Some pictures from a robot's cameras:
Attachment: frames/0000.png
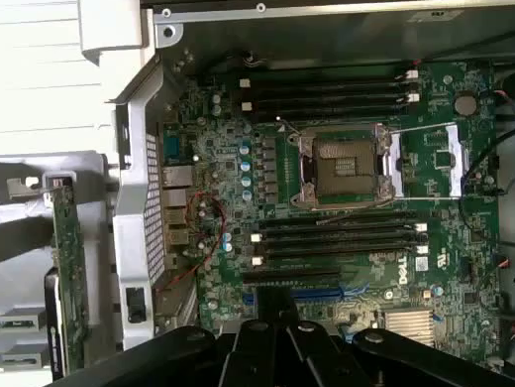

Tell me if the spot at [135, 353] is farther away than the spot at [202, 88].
No
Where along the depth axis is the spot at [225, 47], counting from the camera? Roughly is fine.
Close to 27 cm.
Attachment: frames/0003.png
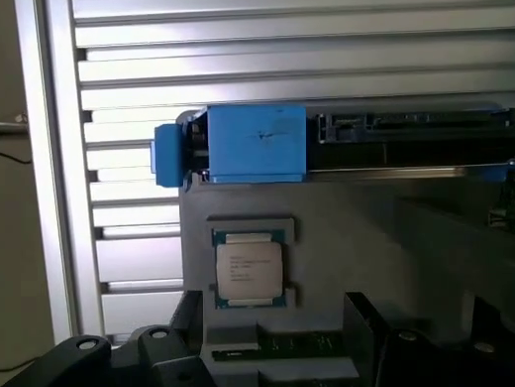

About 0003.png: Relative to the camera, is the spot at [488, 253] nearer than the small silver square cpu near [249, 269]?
Yes
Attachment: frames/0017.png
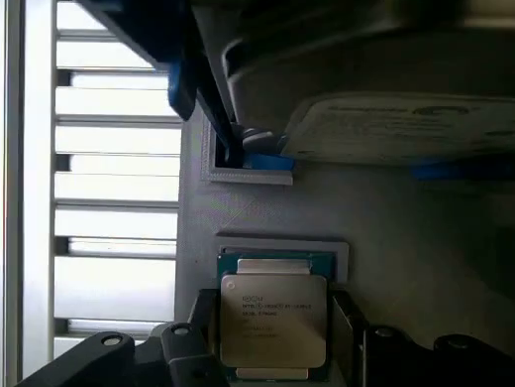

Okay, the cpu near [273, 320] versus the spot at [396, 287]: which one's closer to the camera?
Looks like the cpu near [273, 320].
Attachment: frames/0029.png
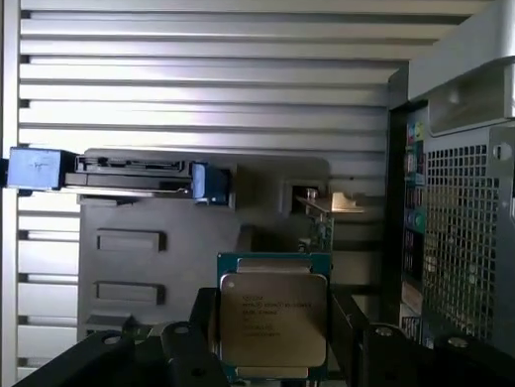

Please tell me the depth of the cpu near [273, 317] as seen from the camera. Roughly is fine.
Close to 15 cm.
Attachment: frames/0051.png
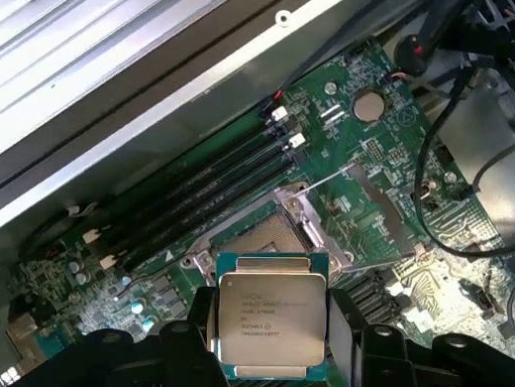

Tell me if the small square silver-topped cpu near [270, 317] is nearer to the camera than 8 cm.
No
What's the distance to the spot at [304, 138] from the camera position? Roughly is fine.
Estimated at 27 cm.
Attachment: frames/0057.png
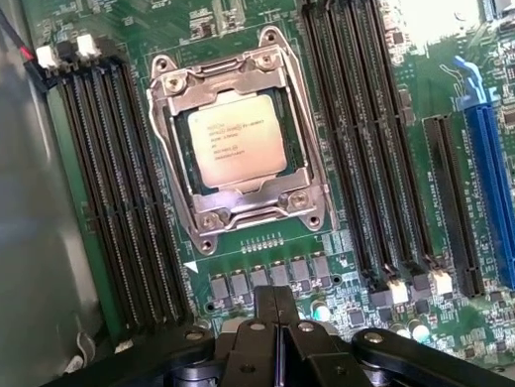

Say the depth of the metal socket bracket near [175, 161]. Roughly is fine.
It's about 20 cm away.
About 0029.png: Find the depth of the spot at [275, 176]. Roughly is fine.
It's about 34 cm away.
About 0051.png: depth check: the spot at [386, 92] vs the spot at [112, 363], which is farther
Farther: the spot at [386, 92]
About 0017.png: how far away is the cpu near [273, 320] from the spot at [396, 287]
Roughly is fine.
Straight line: 6 cm.
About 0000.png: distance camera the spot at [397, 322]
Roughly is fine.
Somewhere near 36 cm.
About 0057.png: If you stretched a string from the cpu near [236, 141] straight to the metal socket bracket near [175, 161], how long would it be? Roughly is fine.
Close to 3 cm.
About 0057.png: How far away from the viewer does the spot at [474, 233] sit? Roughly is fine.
Somewhere near 20 cm.
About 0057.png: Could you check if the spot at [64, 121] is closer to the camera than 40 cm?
Yes
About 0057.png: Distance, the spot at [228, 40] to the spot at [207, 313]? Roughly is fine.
14 cm or so.
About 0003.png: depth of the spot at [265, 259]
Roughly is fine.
It's roughly 25 cm from the lens.
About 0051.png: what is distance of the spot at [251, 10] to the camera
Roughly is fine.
11 cm or so.
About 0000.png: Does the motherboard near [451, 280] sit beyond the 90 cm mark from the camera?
No
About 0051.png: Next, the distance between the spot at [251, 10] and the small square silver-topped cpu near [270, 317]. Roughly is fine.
Looks like 10 cm.
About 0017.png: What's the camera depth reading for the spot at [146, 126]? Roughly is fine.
Estimated at 18 cm.
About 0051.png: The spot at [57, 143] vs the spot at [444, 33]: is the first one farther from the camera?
No
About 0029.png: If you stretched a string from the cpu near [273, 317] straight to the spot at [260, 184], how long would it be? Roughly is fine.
Around 20 cm, point to point.
